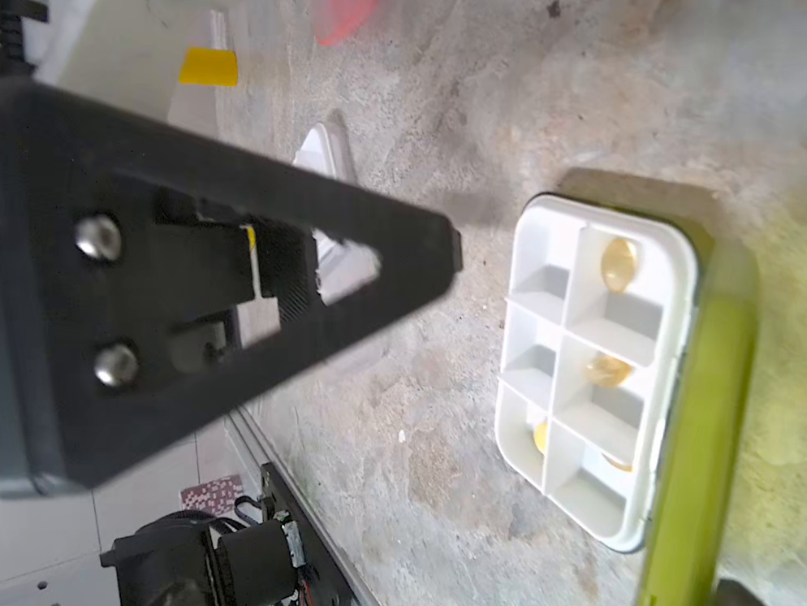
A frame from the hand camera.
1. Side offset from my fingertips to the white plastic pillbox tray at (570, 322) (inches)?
Just about 1.5 inches to the right.
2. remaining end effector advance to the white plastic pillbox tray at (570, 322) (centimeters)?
Estimated 9.3 centimeters.
